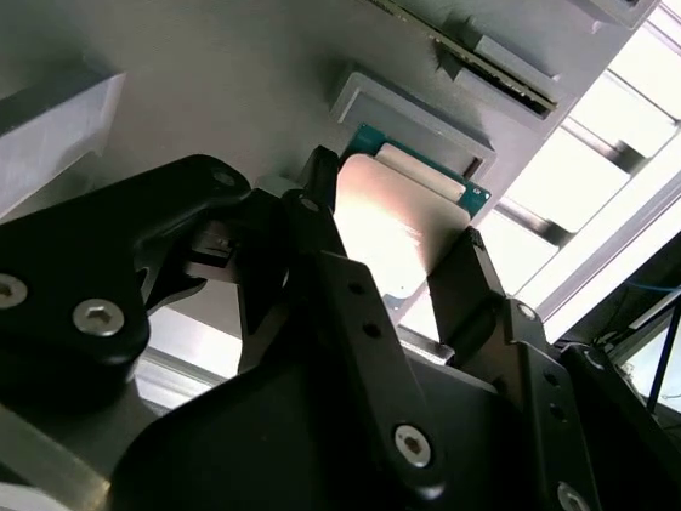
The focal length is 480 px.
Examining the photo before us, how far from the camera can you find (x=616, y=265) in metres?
0.208

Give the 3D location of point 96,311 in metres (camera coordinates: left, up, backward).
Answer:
(0.034, -0.008, -0.067)

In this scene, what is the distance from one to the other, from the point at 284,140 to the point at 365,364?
120 mm

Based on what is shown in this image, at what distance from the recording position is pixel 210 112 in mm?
170

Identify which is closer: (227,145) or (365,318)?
(365,318)

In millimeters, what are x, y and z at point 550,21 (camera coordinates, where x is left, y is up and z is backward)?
(-67, 74, -149)

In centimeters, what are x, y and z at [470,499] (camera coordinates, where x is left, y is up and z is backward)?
(-1.8, -3.4, -6.8)

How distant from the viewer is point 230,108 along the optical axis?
16.9cm

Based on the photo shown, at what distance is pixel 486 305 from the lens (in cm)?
12.7

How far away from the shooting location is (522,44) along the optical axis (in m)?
0.153

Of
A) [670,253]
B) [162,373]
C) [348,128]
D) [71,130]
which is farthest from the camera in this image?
[670,253]

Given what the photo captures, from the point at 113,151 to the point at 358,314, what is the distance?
0.140 meters

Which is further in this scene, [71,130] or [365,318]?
[71,130]

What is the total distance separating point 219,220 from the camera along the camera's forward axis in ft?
0.342

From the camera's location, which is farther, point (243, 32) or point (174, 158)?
point (174, 158)

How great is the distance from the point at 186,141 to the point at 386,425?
14.3 centimetres

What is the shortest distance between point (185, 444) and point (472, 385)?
5.4 centimetres

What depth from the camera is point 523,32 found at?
0.151 meters

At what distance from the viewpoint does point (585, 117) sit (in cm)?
17.3

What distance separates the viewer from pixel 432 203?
0.468 feet

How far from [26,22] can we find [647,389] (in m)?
1.455

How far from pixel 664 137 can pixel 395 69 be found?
0.351 feet

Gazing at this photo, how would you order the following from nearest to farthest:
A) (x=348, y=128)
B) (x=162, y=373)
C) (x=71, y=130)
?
(x=71, y=130) → (x=348, y=128) → (x=162, y=373)
